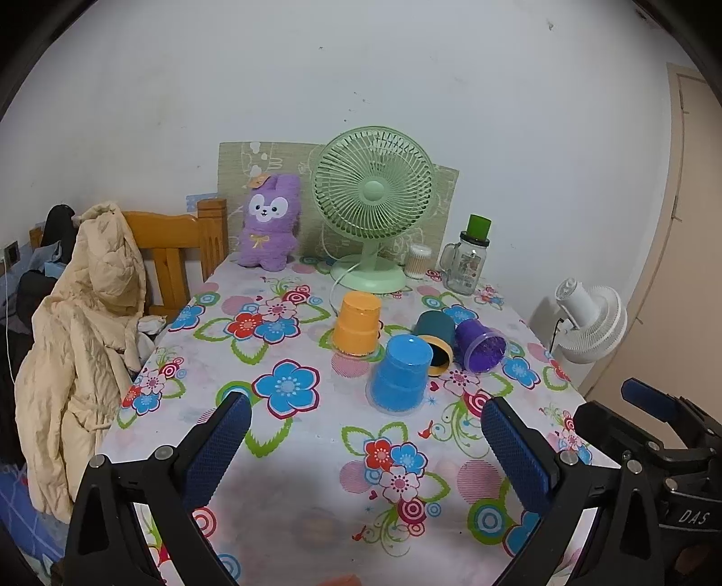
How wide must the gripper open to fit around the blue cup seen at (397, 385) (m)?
About 0.061 metres.
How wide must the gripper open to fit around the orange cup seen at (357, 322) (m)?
About 0.058 metres.
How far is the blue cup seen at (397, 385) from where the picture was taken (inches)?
Somewhere near 11.9 inches.
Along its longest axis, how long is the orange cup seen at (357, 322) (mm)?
Looks like 90 millimetres.
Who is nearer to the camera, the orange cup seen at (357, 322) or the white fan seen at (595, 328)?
The orange cup is nearer the lens.
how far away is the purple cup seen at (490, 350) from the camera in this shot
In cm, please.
Maybe 41.8 centimetres.
